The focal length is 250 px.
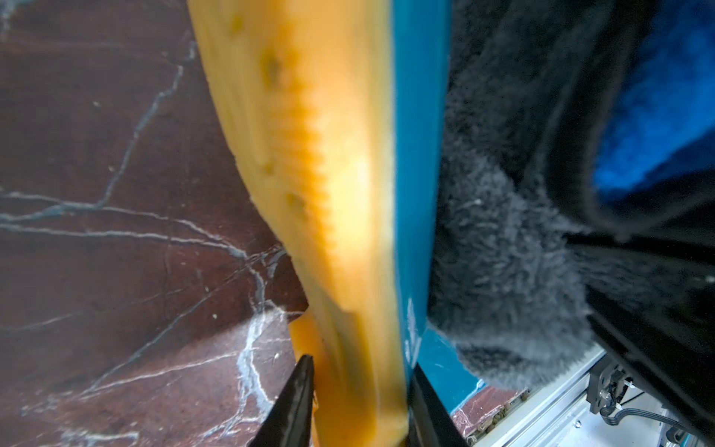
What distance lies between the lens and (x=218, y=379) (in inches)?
4.47

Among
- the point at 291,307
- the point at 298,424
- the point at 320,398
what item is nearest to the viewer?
the point at 298,424

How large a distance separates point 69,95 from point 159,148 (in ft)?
0.081

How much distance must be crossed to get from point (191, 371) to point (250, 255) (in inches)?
2.11

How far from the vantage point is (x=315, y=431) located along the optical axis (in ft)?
0.287

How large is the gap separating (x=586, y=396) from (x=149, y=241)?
49.3 centimetres

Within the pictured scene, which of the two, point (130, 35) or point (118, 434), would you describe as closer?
point (130, 35)

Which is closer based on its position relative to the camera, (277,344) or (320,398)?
(320,398)

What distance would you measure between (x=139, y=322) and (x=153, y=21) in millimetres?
99

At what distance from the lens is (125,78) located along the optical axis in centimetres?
8.0

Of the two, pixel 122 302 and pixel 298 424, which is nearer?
pixel 298 424

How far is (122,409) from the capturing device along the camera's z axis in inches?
3.91

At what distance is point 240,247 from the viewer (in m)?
0.106

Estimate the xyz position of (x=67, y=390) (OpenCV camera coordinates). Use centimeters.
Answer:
(-10.5, 5.7, 9.0)

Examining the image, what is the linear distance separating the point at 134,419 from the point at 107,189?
3.46 inches

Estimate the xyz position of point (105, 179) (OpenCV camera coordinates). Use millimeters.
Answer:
(-83, -13, 83)

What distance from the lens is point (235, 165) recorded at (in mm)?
99

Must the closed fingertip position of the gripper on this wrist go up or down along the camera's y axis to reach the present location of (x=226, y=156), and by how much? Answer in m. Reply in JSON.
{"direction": "up", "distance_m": 0.074}

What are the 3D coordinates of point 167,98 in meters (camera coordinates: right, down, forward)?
(-0.065, -0.040, 0.086)

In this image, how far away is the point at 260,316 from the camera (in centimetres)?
11.6

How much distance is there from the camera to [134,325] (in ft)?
0.313

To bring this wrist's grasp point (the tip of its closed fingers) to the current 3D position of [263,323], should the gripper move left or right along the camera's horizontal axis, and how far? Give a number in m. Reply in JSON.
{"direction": "left", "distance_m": 0.044}

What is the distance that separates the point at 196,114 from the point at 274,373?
114 mm

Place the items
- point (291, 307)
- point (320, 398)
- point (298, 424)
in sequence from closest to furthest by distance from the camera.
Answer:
point (298, 424), point (320, 398), point (291, 307)

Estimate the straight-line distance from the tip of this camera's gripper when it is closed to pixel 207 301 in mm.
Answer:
66

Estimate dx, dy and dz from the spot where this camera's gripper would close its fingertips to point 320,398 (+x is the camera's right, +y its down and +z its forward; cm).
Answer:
(-1.3, 0.8, -0.6)

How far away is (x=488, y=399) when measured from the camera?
22.2 centimetres
